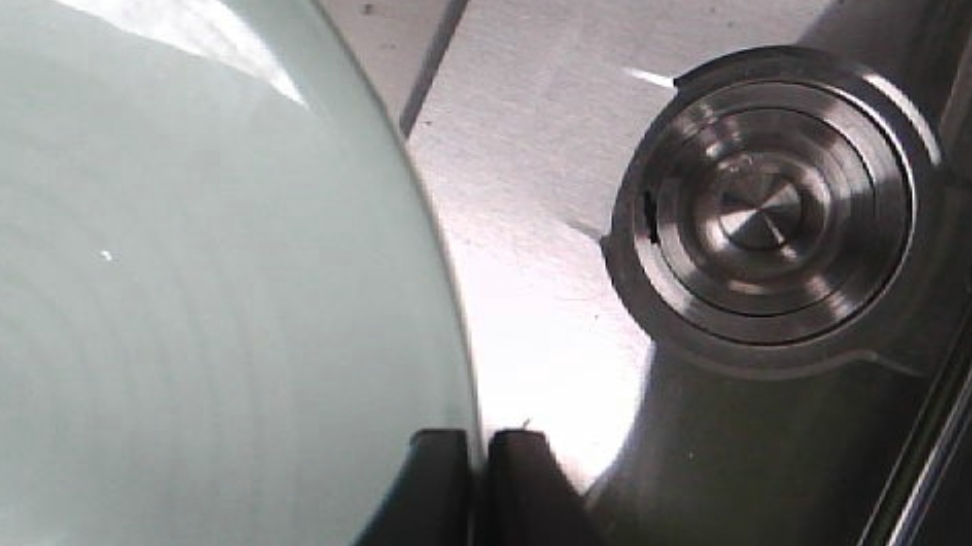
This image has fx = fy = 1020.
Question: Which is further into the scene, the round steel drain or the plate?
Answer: The round steel drain.

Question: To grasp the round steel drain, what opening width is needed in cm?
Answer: 11.5 cm.

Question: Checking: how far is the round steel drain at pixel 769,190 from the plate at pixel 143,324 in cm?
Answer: 32.4 cm.

